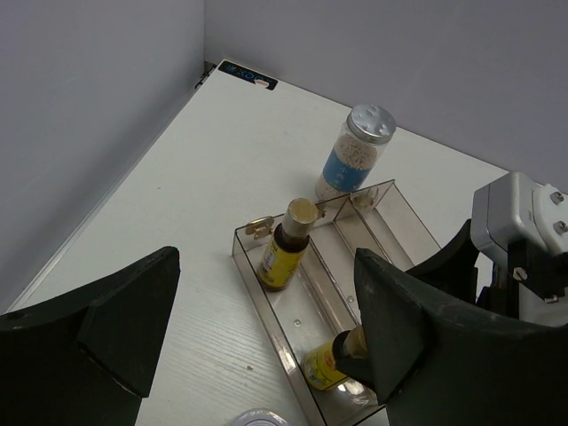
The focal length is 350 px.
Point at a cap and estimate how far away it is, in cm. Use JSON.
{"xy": [300, 216], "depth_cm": 31.0}
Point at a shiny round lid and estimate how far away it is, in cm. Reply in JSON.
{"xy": [371, 123], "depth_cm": 40.8}
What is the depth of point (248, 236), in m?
0.424
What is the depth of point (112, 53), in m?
0.413
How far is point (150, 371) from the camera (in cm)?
11.9
